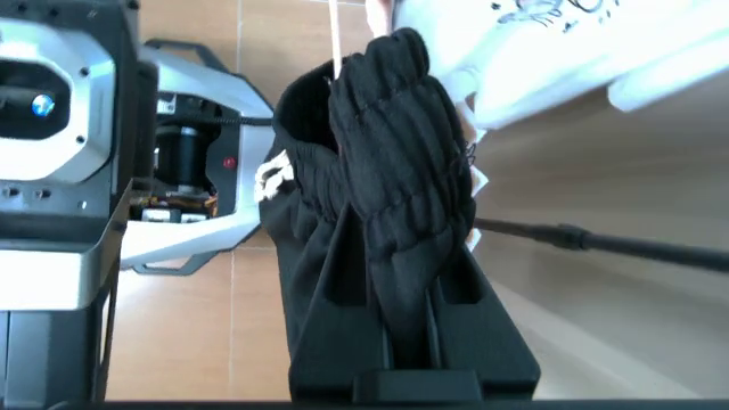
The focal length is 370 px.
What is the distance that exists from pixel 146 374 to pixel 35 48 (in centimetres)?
116.6

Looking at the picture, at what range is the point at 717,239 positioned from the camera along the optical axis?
0.50 meters

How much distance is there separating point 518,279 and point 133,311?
3.939ft

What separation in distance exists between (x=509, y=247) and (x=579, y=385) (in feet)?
1.37

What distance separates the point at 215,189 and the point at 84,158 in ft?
2.09

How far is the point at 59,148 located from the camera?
13.35 inches

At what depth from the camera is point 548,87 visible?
71.4 centimetres

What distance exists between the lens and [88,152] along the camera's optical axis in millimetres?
347

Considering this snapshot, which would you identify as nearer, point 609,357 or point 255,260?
point 609,357

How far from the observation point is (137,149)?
1.424 feet

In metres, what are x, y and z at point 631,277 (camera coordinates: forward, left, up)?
(0.657, -0.492, -0.133)

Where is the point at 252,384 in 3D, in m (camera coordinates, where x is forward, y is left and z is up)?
(1.235, 0.363, -0.610)

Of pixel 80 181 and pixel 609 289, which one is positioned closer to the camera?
pixel 80 181

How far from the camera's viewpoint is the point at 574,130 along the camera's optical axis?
31.79 inches

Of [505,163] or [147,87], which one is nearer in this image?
[147,87]

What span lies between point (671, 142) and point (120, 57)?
2.440 feet

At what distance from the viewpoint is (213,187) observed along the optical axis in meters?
0.99

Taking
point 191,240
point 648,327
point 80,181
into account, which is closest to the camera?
point 80,181

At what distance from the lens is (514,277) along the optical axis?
1.11m

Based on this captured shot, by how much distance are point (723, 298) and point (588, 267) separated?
282 millimetres

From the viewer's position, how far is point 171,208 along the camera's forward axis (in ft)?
3.33

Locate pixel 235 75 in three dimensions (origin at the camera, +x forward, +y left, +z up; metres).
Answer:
(0.970, 0.330, 0.339)

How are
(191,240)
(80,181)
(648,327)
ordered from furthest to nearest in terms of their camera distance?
(191,240) > (648,327) > (80,181)
